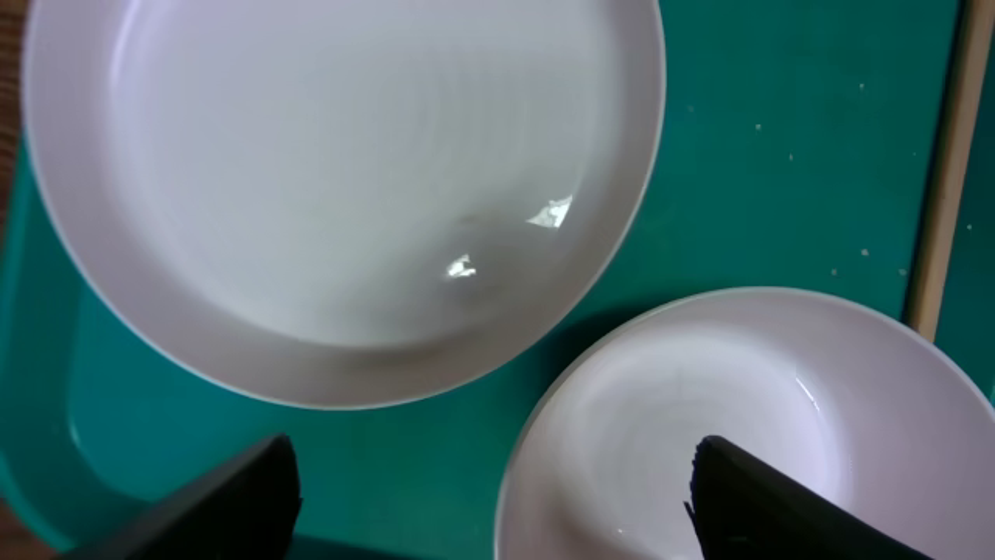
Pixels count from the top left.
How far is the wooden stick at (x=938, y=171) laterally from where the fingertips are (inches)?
The sideways correction needed to align the end effector with the wooden stick at (x=938, y=171) is 6 inches right.
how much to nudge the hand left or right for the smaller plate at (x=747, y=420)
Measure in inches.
Measured left/right from the fingertips, the smaller plate at (x=747, y=420) sits 3 inches right.
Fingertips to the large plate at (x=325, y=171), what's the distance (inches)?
From the end effector fingertips to the large plate at (x=325, y=171) it is 5 inches.
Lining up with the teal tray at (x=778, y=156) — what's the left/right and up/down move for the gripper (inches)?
Centering the claw on the teal tray at (x=778, y=156) means moving it 4 inches right and 2 inches up.
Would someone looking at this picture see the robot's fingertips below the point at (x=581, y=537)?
No.
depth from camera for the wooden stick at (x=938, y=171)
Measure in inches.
Measured from the camera, the wooden stick at (x=938, y=171) is 6 inches away.
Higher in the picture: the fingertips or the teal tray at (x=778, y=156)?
The teal tray at (x=778, y=156) is higher in the picture.
